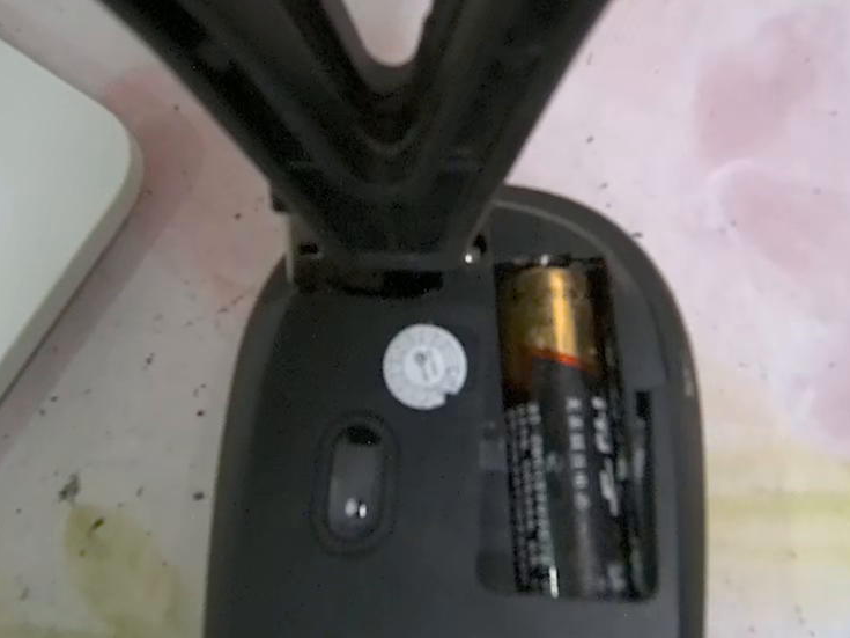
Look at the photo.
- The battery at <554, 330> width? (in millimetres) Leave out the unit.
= 14
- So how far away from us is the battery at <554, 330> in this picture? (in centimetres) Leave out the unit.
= 9.7
